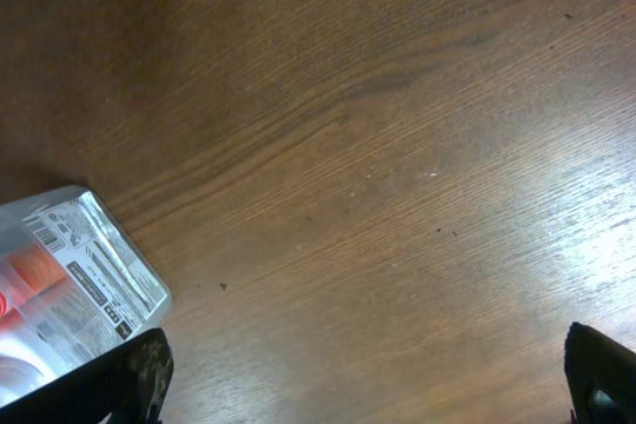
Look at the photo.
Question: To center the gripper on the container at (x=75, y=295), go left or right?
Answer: Left

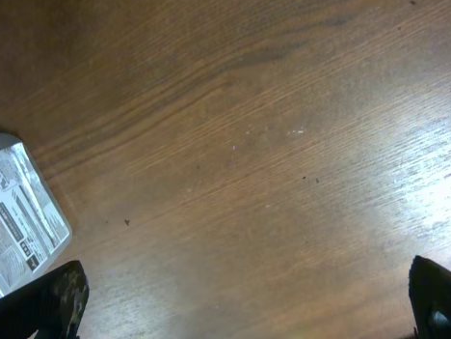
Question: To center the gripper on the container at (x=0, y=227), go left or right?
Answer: Left

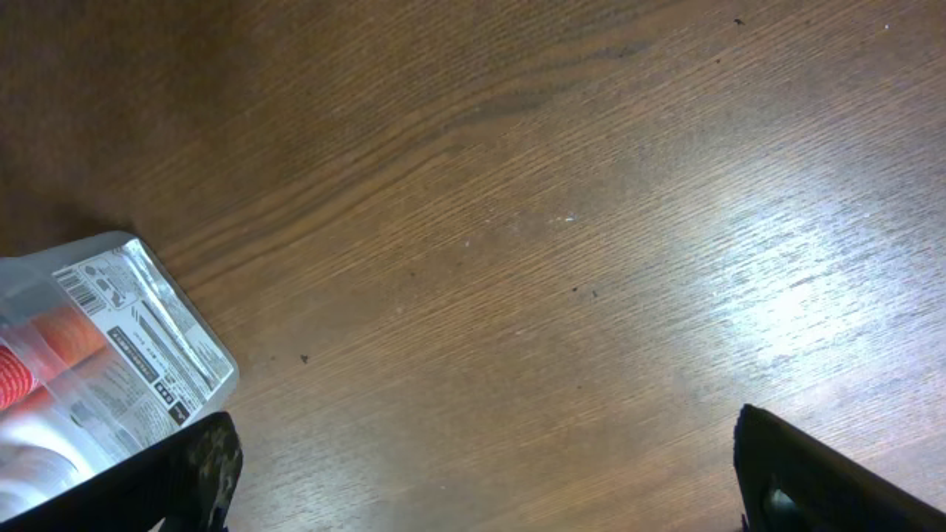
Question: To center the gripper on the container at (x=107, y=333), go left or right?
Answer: Left

